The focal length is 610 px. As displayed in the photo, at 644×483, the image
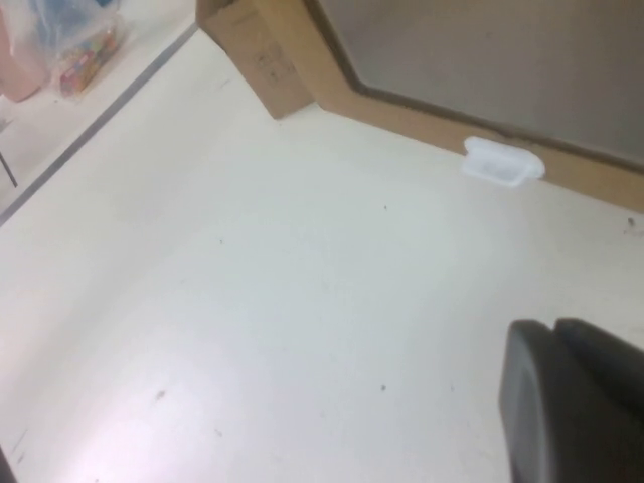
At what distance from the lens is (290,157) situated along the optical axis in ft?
2.12

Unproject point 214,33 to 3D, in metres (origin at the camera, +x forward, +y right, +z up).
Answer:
(0.593, -0.096, 0.208)

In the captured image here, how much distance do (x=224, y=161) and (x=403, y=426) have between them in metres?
0.41

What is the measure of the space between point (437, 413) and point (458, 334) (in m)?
0.06

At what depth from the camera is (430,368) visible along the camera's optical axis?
1.348 ft

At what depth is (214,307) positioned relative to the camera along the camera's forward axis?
553 mm

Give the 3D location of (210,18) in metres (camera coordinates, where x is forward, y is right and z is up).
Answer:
(0.580, -0.098, 0.218)

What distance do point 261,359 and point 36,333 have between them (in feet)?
1.03

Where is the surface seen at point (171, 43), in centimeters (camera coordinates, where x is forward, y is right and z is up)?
(100.9, -23.5, 33.8)

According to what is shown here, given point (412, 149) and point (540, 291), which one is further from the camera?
point (412, 149)

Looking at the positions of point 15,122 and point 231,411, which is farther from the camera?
point 15,122

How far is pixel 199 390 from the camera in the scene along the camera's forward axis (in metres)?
0.50

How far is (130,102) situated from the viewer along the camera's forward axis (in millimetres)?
944

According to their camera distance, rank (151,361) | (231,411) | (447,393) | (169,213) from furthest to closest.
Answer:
(169,213) > (151,361) > (231,411) > (447,393)

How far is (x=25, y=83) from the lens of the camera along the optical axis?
1153 mm

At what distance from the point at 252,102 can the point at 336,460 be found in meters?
0.49

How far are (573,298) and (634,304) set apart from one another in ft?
0.12

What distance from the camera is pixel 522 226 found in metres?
0.45

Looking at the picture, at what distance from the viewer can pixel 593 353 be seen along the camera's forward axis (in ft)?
0.33

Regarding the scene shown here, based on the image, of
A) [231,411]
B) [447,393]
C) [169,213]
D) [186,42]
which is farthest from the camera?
[186,42]

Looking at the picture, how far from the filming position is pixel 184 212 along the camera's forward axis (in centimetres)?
67.5

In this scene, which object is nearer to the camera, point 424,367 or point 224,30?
point 424,367

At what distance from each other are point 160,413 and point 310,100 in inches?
14.32
